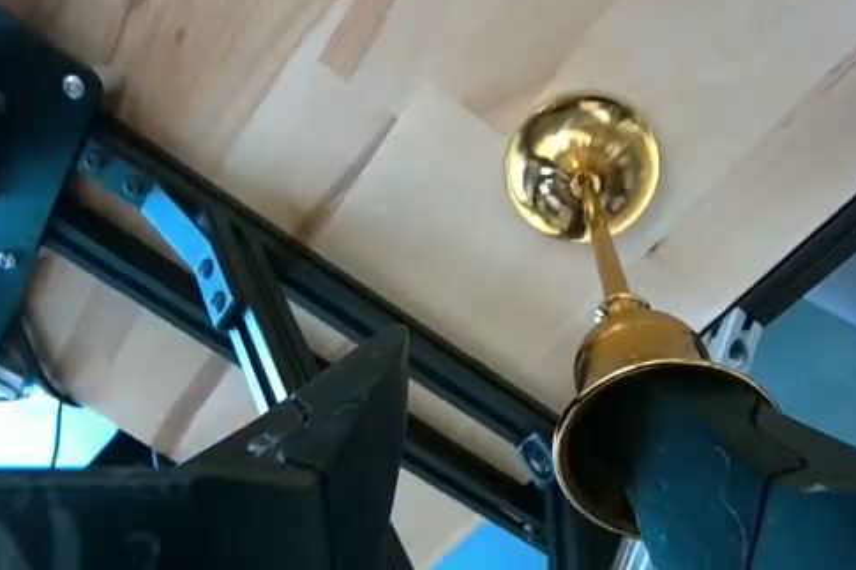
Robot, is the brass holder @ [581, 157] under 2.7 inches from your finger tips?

No

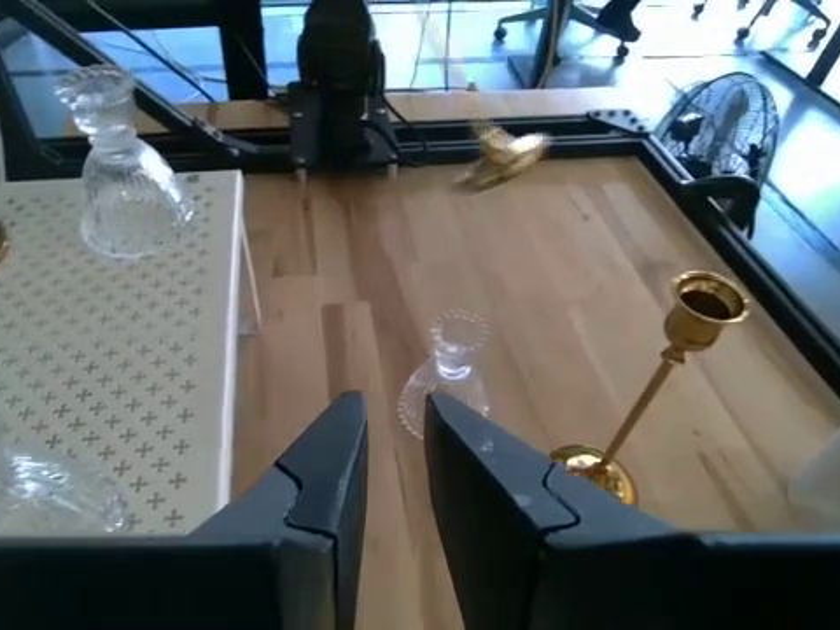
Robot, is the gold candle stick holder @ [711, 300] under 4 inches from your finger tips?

No

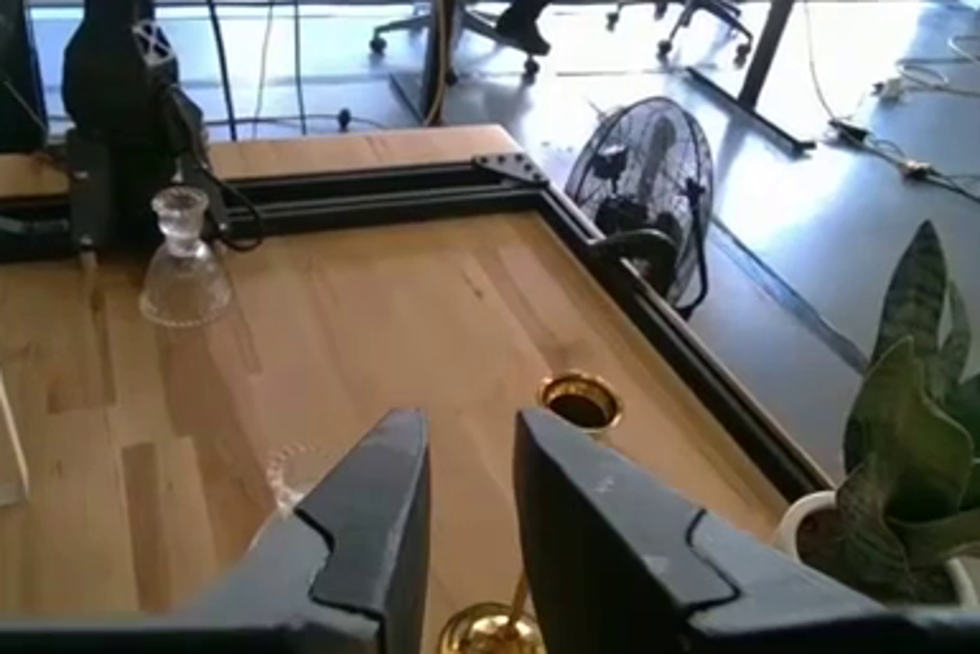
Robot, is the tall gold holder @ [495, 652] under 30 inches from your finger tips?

Yes

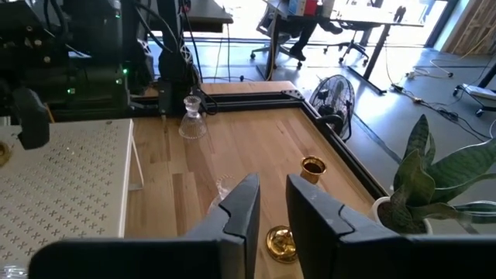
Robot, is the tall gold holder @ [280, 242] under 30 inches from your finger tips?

Yes

